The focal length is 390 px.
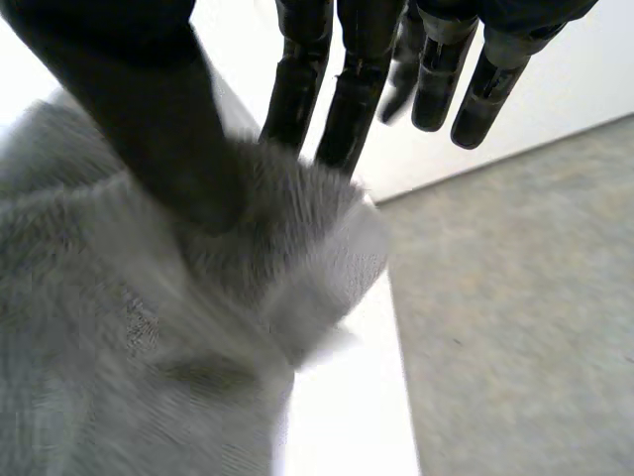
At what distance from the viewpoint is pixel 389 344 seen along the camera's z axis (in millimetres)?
562
